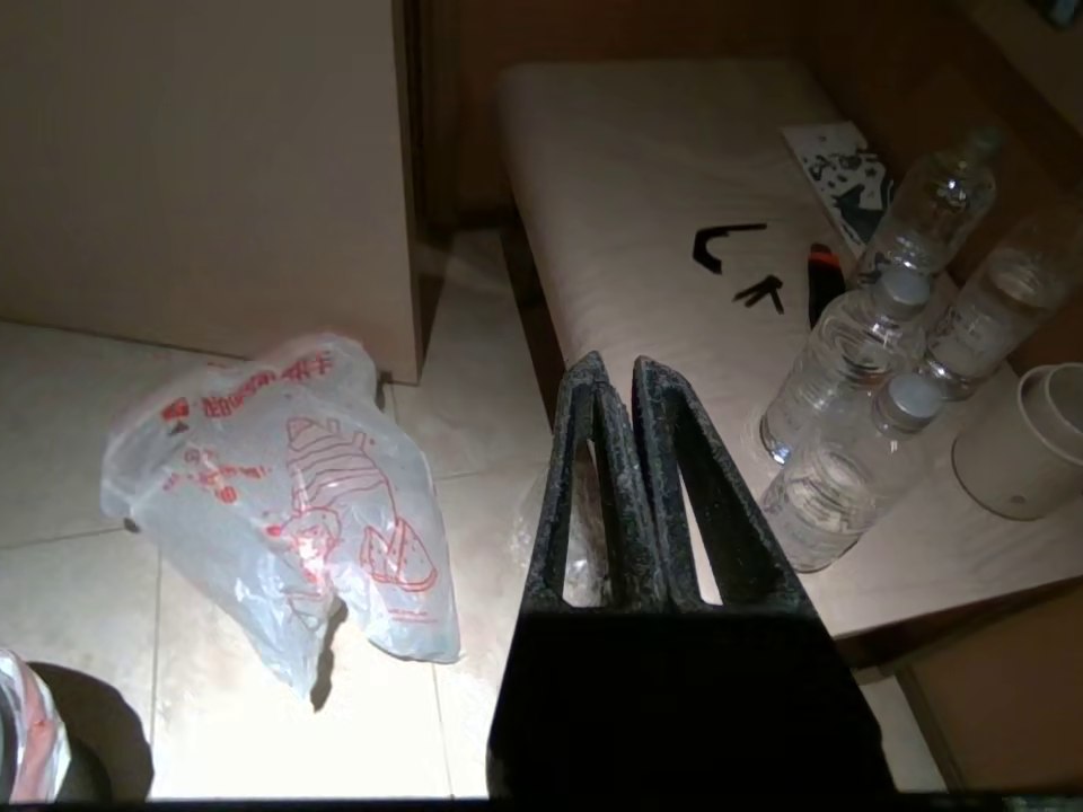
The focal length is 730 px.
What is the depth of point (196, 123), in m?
0.71
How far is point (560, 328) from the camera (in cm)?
70.9
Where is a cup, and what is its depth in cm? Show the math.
Pixel: (1053, 440)
Opposite edges: (1020, 379), (1075, 494)
Size in the image = √((1075 − 1020)² + (494 − 379)²) = 127 px
Physical size ≈ 9.7 cm
Distance = focal length × physical size ÷ size in the image = 730 × 9.7 ÷ 127 = 55.8 cm
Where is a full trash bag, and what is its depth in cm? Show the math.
Pixel: (288, 497)
Opposite edges: (171, 564), (433, 482)
Size in the image = √((433 − 171)² + (564 − 482)²) = 275 px
Physical size ≈ 30.6 cm
Distance = focal length × physical size ÷ size in the image = 730 × 30.6 ÷ 275 = 81.2 cm
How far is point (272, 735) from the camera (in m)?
0.79
